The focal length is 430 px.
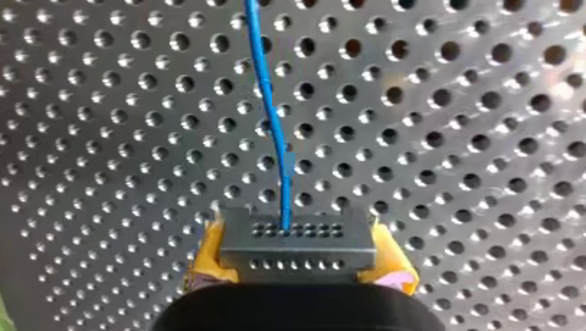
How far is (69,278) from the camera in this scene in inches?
12.01

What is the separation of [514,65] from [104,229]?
24.5 centimetres

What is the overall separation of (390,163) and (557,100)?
74 mm

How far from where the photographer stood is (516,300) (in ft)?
0.766

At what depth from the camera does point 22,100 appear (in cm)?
24.1

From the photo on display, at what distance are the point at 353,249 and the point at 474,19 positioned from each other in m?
0.117

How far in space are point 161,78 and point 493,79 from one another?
0.153 metres

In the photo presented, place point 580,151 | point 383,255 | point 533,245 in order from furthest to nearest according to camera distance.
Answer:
point 533,245
point 580,151
point 383,255

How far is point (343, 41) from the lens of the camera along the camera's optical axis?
0.190 metres

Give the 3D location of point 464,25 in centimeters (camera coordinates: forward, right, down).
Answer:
(17.7, 6.9, -5.7)

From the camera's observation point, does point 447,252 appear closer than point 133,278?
Yes

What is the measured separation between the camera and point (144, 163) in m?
0.245

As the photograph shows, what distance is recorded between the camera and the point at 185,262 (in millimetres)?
273

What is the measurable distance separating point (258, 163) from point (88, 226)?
0.133m

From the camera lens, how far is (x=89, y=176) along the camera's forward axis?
257 millimetres

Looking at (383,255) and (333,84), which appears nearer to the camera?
(383,255)

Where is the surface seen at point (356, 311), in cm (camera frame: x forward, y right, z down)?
(7.6, 1.1, 2.6)

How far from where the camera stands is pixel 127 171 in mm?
249

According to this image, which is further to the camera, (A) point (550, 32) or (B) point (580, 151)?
(B) point (580, 151)

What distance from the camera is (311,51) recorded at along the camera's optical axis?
201mm

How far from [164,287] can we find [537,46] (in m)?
0.251

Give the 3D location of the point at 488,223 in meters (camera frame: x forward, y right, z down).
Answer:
(0.216, 0.097, 0.029)

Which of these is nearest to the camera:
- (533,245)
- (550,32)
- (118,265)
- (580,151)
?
(550,32)
